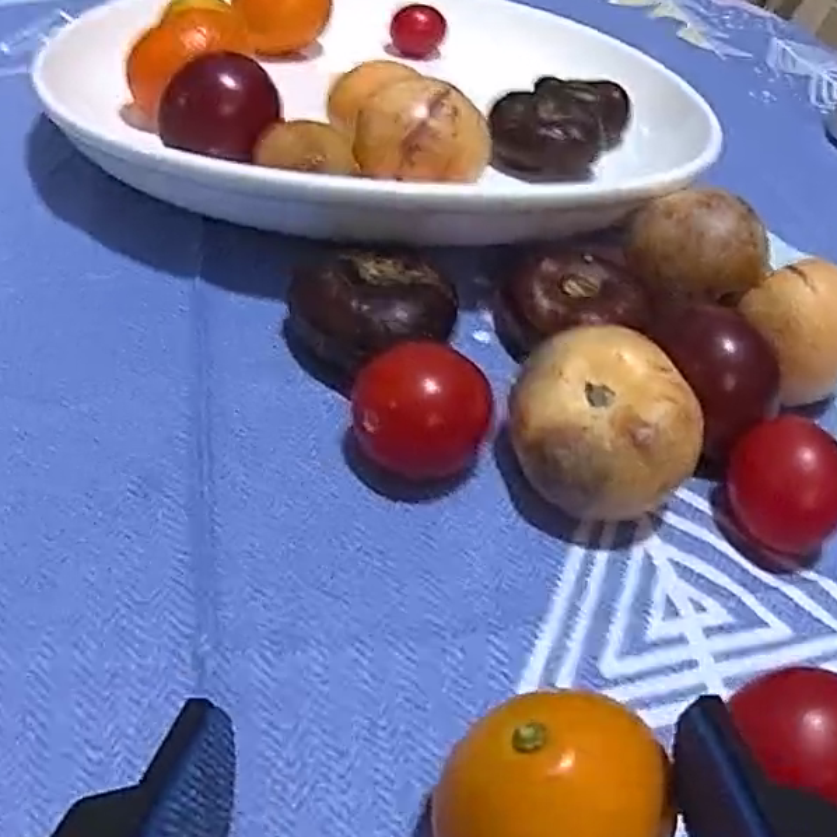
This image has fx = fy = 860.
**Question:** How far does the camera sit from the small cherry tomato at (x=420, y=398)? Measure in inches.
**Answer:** 7.1 in.

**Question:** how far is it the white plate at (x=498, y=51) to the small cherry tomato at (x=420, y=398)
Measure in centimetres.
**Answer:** It's about 27.8 cm.

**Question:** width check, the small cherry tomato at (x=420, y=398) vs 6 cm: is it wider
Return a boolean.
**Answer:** False

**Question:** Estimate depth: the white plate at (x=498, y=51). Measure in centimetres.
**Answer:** The white plate at (x=498, y=51) sits about 37.5 cm away.

